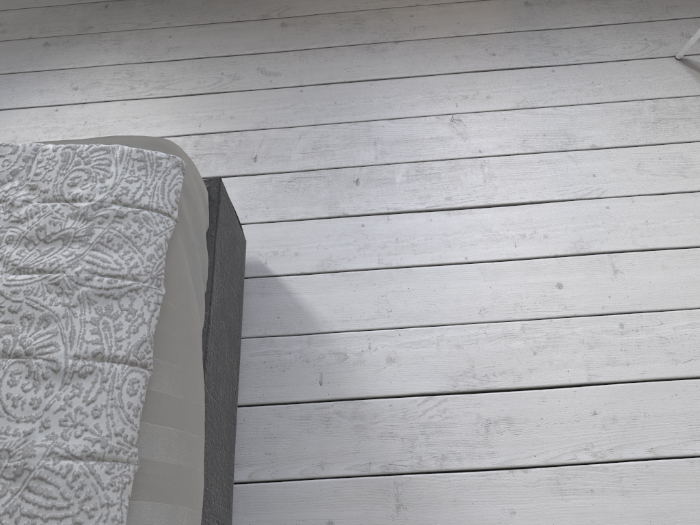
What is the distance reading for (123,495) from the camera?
32.2 inches

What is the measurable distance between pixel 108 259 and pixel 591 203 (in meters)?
1.26

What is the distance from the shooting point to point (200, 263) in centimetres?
120

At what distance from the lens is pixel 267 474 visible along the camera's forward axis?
1.35 m

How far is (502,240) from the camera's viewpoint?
162 centimetres

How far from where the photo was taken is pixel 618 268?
1.55 m

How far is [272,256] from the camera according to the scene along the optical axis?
1640mm

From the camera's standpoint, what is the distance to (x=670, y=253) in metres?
1.56

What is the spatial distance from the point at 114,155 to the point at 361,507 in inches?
34.6

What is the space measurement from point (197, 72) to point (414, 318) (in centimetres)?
114

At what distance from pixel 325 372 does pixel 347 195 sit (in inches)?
20.7

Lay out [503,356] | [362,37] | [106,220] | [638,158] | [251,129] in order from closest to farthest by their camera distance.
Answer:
[106,220] → [503,356] → [638,158] → [251,129] → [362,37]

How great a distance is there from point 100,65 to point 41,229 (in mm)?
1288

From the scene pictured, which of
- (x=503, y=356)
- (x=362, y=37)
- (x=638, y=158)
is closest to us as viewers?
(x=503, y=356)

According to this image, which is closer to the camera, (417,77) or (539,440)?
(539,440)

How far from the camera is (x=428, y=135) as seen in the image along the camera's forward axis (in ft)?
5.96

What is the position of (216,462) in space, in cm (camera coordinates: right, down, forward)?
(-26, 40, 119)

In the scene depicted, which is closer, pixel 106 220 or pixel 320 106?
pixel 106 220

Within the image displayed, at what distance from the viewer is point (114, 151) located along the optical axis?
1.09 m

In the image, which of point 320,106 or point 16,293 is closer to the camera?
point 16,293

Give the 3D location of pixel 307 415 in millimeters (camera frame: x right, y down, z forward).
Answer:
(-98, 363, 1414)

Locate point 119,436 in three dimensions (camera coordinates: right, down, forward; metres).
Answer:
(-0.32, 0.25, 0.85)

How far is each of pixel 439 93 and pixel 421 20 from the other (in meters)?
0.35
